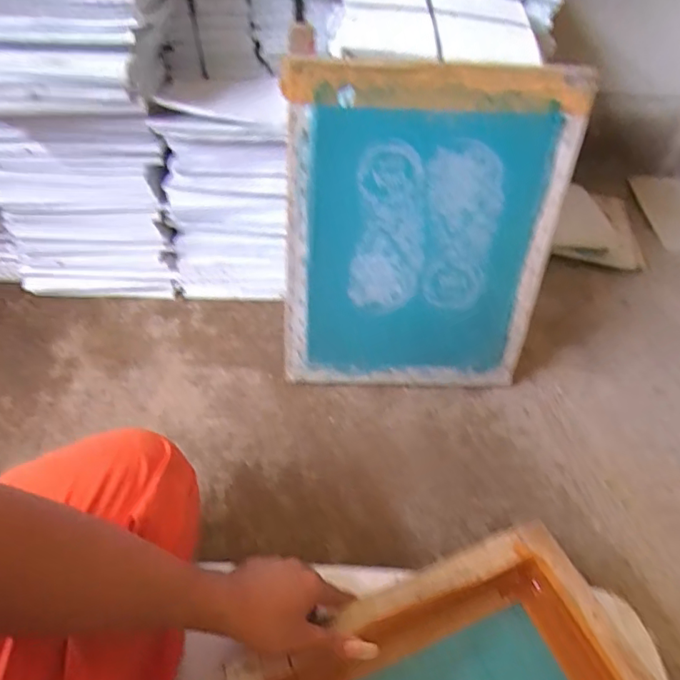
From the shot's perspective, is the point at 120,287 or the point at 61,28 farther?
the point at 120,287

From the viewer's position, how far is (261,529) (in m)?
0.692

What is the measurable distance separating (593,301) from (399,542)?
62.1 centimetres

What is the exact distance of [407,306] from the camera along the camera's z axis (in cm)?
77.5

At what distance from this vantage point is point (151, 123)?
0.752 meters

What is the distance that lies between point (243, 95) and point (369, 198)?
0.812 ft

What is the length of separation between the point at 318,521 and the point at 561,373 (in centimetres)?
48.3

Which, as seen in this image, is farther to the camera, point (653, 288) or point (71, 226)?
point (653, 288)

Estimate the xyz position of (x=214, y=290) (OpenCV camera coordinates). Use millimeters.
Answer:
(-225, -89, 949)

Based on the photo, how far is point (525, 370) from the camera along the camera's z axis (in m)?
0.900

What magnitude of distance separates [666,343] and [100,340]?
972 mm

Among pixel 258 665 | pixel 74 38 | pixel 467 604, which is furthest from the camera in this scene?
pixel 74 38

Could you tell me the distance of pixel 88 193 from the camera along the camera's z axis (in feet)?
2.772

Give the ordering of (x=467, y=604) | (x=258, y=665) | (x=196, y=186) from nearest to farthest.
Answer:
(x=258, y=665), (x=467, y=604), (x=196, y=186)

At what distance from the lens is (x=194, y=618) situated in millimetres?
425

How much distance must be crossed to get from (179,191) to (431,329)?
1.503 ft

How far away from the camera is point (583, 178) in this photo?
4.149 ft

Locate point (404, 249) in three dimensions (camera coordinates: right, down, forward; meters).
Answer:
(0.088, -0.124, 0.726)

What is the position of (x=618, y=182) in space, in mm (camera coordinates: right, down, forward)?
(663, -375, 1269)

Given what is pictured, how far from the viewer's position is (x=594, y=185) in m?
1.281

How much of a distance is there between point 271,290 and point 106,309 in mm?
290

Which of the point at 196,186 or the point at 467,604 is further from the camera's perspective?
the point at 196,186

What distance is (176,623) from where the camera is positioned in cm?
41.9
